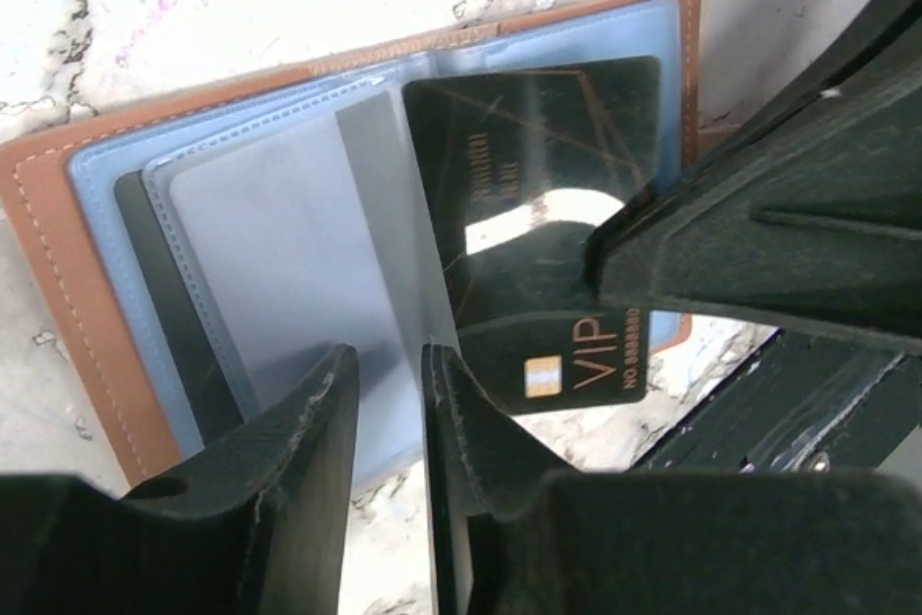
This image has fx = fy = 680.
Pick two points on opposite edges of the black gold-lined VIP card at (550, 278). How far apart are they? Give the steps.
Actual span ≈ 8.2 cm
Edges: (529, 70), (564, 406)
Apparent span = √((564 − 529)² + (406 − 70)²) = 338 px
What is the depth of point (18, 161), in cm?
11.1
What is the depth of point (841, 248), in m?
0.14
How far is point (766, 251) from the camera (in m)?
0.14
